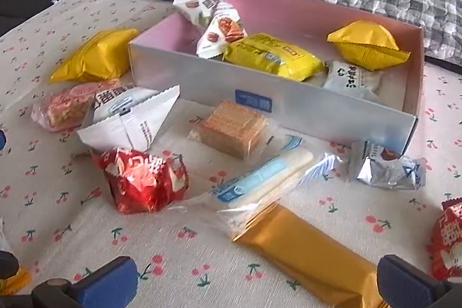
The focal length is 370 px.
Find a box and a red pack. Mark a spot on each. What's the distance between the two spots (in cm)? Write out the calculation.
Box: pixel (164, 60), depth ≈ 30.1 cm
Red pack: pixel (145, 181), depth ≈ 22.3 cm
Gap across the image ≈ 10.2 cm
Depth gap = 30.1 - 22.3 = 7.8 cm
Straight-line distance = sqrt(gap across the image^2 + depth gap^2) = sqrt(10.2^2 + 7.8^2) = 12.8 cm
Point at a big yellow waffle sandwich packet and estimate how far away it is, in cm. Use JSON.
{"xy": [261, 51], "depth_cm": 33.8}
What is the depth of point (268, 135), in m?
0.29
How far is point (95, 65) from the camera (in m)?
0.31
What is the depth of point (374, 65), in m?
0.33
